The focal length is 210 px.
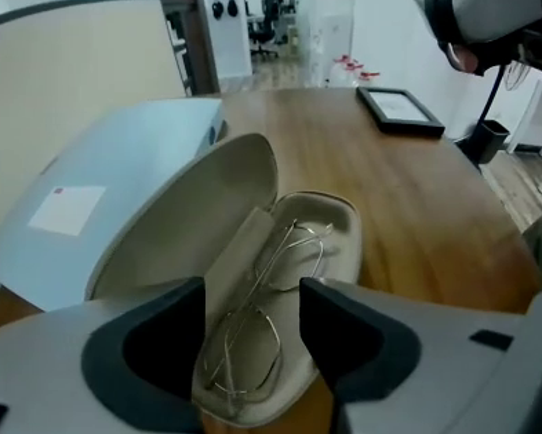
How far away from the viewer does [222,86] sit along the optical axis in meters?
2.390

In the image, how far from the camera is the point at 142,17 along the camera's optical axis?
0.314 m

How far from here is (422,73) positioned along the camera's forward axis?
0.996 meters

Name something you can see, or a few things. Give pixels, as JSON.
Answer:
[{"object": "wire glasses", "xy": [268, 296]}, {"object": "open glasses case", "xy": [345, 226]}]

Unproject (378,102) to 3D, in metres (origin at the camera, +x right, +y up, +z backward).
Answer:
(0.204, 0.202, -0.326)

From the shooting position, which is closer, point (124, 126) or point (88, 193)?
point (88, 193)

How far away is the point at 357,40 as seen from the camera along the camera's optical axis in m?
1.431

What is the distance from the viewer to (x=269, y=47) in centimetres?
330.5

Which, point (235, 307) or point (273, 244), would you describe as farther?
point (273, 244)

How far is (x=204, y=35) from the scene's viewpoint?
0.881 metres

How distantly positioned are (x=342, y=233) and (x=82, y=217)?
0.240 metres

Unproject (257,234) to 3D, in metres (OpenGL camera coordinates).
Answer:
(-0.010, -0.014, -0.161)

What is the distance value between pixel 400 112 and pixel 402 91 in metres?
0.110

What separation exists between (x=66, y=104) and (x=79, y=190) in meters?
0.191

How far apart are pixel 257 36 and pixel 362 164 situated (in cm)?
421.1

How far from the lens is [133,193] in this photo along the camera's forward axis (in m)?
0.167

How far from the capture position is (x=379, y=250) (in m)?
0.180
